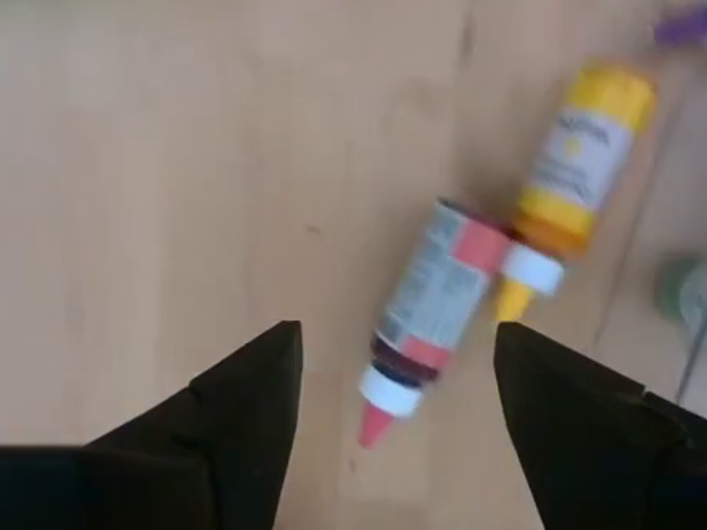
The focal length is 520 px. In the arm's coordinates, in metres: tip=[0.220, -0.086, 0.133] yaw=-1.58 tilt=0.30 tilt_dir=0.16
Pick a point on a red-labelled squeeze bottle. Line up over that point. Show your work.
Red-labelled squeeze bottle: at (417, 318)
Spot straight below the gripper: (386, 277)
Error right in the image: about 0.012 m
Error up in the image: about -0.014 m
Image right, in the arm's axes = (cos(yaw), sin(yaw)) = (cos(-1.58), sin(-1.58)) = (-0.009, -1.000)
Image up, in the arm's axes = (-sin(yaw), cos(yaw)) = (1.000, -0.009)
Move = error right * image right + error up * image up = 0.012 * (-0.009, -1.000) + (-0.014) * (1.000, -0.009) = (-0.014, -0.012) m
New position = tip + move = (0.220, -0.086) + (-0.014, -0.012) = (0.206, -0.098) m
Distance to move = sqrt((-0.014)^2 + (-0.012)^2) = 0.018 m
Lined up before moving (within 0.02 m)? 0.018 < 0.02, so yes
